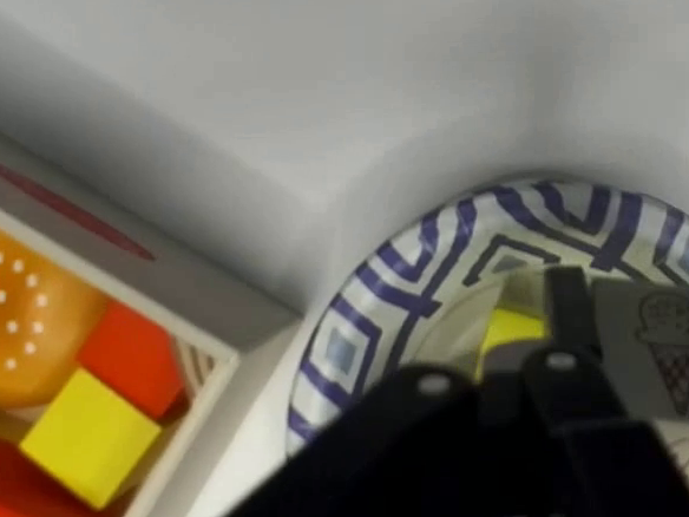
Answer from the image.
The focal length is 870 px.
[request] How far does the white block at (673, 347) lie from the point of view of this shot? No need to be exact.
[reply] 6 in from the camera.
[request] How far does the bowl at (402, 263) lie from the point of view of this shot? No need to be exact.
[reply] 9 in from the camera.
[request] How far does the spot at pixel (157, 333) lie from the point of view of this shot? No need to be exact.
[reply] 10 in from the camera.
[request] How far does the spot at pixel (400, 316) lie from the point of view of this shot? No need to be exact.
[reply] 9 in from the camera.
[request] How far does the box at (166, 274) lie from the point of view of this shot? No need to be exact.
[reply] 10 in from the camera.
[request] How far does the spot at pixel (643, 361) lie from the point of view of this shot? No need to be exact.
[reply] 6 in from the camera.
